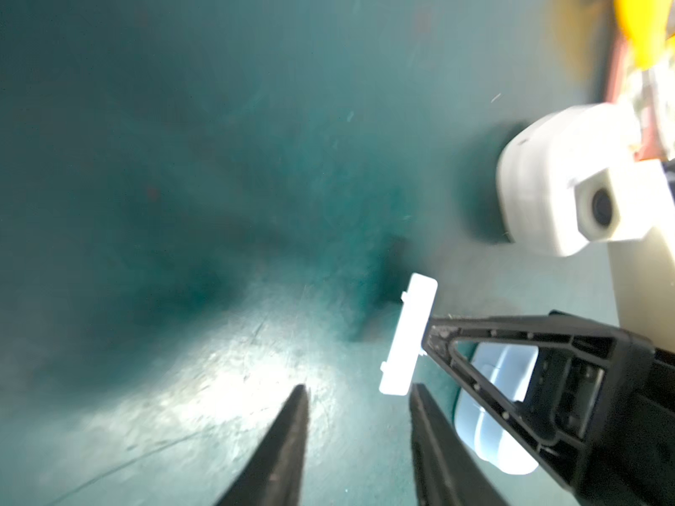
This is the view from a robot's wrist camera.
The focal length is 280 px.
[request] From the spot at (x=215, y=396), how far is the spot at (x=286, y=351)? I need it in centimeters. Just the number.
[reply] 3.1
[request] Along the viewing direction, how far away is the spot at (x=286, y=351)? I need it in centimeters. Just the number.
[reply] 13.1
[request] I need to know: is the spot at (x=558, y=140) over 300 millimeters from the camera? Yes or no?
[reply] No
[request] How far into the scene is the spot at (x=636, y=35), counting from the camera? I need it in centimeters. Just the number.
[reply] 24.3
